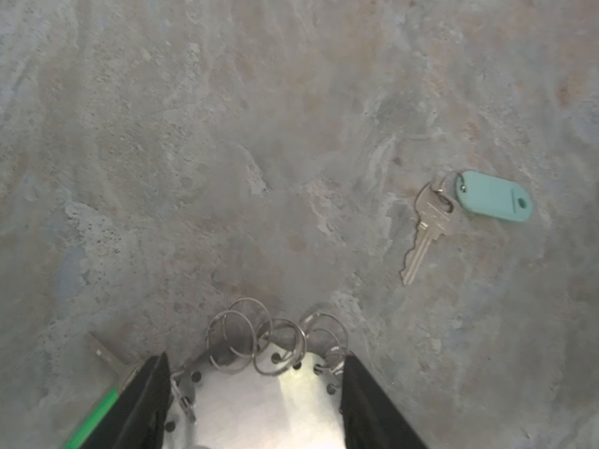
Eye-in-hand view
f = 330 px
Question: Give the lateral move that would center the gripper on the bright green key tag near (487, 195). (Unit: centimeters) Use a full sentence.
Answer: The arm's lateral step to align the jaws with the bright green key tag near (487, 195) is 12.9 cm right.

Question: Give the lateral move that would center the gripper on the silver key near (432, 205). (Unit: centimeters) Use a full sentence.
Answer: The arm's lateral step to align the jaws with the silver key near (432, 205) is 9.5 cm right.

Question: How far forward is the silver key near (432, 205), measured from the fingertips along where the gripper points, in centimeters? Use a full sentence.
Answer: The approach depth from the fingertips to the silver key near (432, 205) is about 8.9 cm.

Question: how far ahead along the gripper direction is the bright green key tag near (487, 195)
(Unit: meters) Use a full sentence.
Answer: The along-axis distance from the fingertips to the bright green key tag near (487, 195) works out to 0.096 m.

